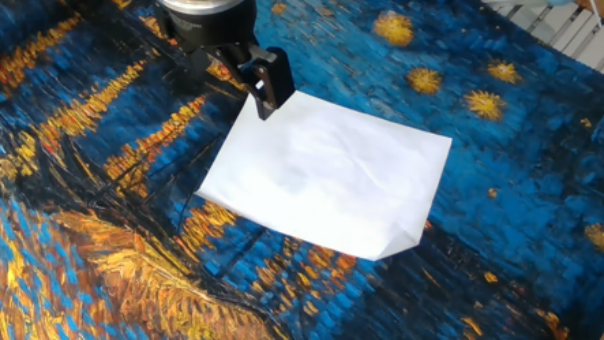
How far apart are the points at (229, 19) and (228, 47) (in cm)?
4.5
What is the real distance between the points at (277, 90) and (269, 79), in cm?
3.3
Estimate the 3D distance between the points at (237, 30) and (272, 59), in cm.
3.7
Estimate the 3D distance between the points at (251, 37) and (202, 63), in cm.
12.3
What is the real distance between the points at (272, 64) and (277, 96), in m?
0.043
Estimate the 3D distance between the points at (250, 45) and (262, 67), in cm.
2.7
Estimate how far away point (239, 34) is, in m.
0.536
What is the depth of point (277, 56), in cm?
54.7
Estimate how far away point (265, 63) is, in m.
0.541
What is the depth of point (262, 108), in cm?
61.7
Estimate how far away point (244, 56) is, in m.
0.555
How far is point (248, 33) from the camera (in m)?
0.546
